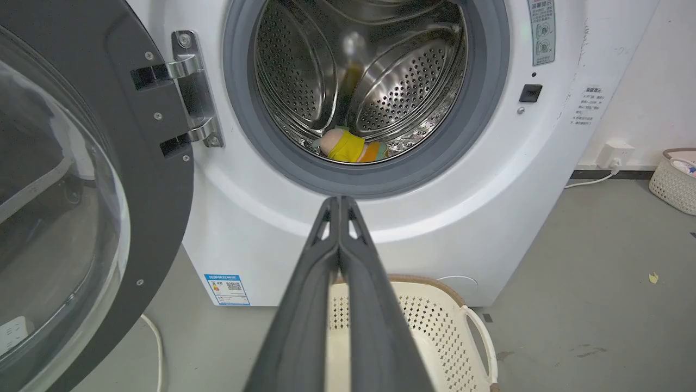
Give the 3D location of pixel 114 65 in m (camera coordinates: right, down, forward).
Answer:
(-0.202, -0.112, 0.229)

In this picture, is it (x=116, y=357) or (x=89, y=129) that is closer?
(x=89, y=129)

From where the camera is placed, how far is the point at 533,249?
2.417 ft

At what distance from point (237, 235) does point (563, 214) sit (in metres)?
1.002

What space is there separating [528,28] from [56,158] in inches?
19.20

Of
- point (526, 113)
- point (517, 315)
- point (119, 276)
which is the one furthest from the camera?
point (517, 315)

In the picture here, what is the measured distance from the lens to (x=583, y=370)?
49.1cm

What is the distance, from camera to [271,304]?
0.570m

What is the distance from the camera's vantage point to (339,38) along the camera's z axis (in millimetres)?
605

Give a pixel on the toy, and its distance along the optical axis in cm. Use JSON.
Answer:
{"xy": [349, 147], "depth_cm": 55.7}

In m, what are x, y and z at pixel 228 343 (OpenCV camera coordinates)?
(-0.235, 0.322, 0.548)

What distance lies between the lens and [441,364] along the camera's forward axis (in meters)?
0.498

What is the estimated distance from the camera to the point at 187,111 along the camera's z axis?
0.338 metres

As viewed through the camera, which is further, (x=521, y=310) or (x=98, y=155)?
(x=521, y=310)

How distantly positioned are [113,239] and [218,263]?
264mm

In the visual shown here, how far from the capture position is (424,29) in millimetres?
591

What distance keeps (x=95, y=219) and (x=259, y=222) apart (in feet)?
0.683

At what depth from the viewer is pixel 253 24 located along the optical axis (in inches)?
11.28
